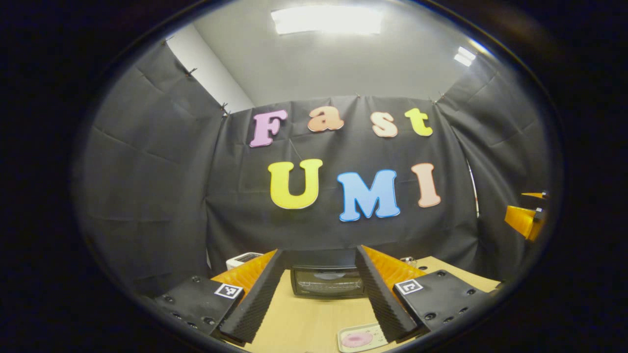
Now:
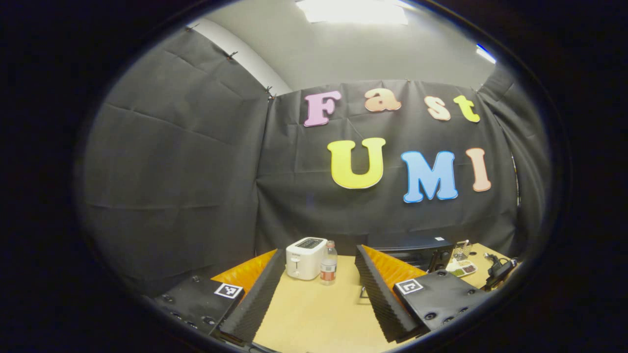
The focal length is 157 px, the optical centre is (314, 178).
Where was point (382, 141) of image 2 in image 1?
[320, 162]
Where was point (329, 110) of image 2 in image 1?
[274, 130]
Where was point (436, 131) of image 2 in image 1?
[379, 149]
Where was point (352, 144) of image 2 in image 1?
[291, 165]
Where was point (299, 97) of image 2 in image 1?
[249, 116]
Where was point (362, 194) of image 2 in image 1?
[300, 214]
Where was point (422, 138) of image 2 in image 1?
[363, 157]
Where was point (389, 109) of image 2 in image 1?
[331, 129]
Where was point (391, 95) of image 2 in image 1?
[336, 114]
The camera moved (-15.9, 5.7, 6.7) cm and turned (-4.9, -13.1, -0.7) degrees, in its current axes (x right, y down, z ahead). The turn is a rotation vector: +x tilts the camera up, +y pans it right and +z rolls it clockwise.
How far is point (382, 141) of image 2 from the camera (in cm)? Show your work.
In image 1: (320, 162)
Lens distortion: too large to triangulate
Depth by eye ≈ 87.1 cm
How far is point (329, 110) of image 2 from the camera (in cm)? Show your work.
In image 1: (274, 130)
Lens distortion: too large to triangulate
Depth by eye ≈ 109.0 cm
